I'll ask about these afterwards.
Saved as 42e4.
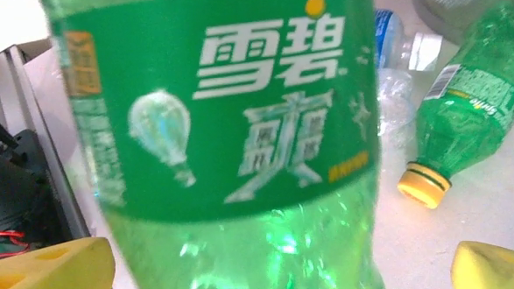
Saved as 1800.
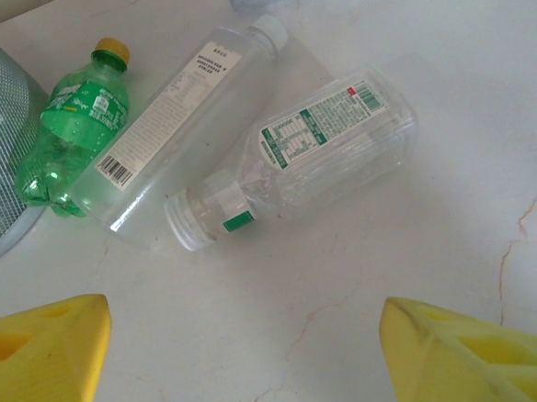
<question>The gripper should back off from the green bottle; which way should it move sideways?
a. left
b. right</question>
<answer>b.</answer>
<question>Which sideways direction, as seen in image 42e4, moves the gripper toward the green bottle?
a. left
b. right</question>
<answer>b.</answer>
